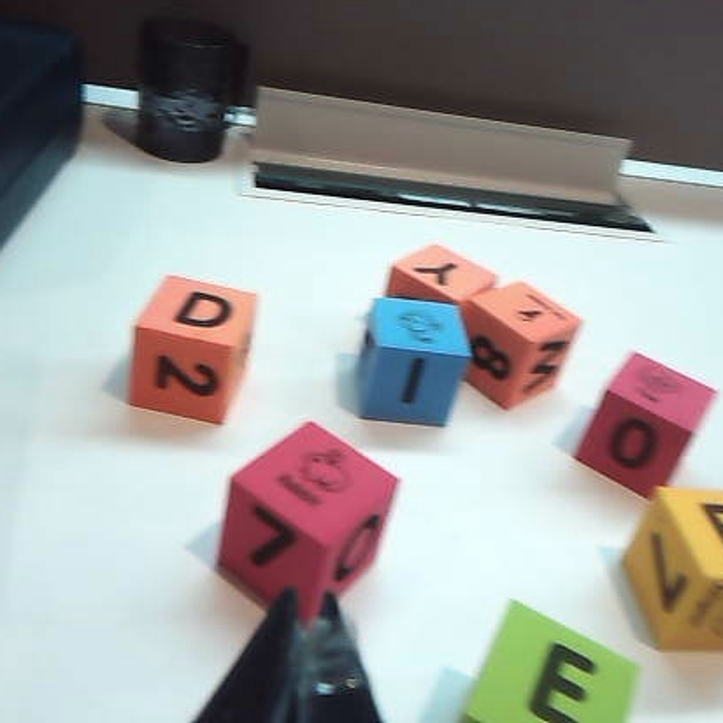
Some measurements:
[request] Does aligning the hand with the orange block seen at (195, 327) involve moving right?
[reply] No
[request] fingertips to the orange block seen at (195, 327), forward component along the tool axis only? Give it in mm.
[reply] Approx. 270 mm
[request] What forward distance along the gripper's pointing direction separates the fingertips from the red block seen at (311, 499)? Give it in mm.
[reply] Approx. 170 mm
